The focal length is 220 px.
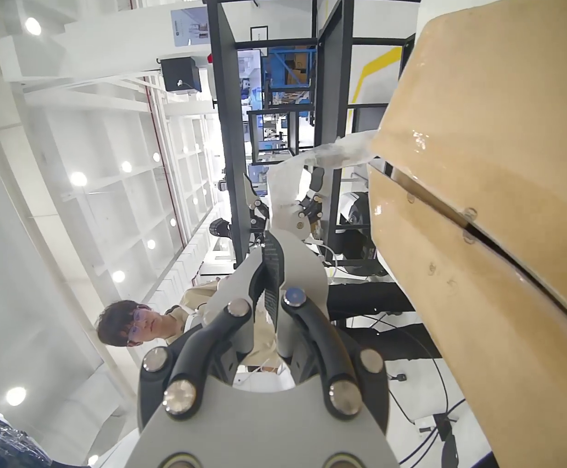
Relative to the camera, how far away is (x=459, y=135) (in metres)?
0.15

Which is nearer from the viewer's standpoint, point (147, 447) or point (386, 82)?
point (147, 447)

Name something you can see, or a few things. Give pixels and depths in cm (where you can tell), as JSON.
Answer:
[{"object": "tape", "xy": [334, 151]}, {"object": "box", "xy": [482, 176], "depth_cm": 13.6}]

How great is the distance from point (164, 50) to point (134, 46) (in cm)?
42.4

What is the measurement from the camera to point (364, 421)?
0.06 m

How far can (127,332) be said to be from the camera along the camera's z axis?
0.87 meters

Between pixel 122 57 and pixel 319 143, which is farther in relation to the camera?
pixel 122 57

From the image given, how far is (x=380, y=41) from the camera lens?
0.86 meters

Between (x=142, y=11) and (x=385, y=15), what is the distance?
11.041 feet

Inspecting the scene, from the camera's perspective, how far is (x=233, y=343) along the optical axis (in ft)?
0.27

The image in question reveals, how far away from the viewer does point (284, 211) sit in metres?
0.35

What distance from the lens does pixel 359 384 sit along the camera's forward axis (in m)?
0.07

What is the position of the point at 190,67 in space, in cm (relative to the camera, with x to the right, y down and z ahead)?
(-148.6, -261.8, 341.1)

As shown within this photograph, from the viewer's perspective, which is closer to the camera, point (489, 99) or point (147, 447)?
point (147, 447)

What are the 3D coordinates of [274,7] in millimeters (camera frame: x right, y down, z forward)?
(-134, -3397, 3234)

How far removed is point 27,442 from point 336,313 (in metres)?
0.94

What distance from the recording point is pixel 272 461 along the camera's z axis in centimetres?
5.2

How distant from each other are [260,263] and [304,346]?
4.9 cm
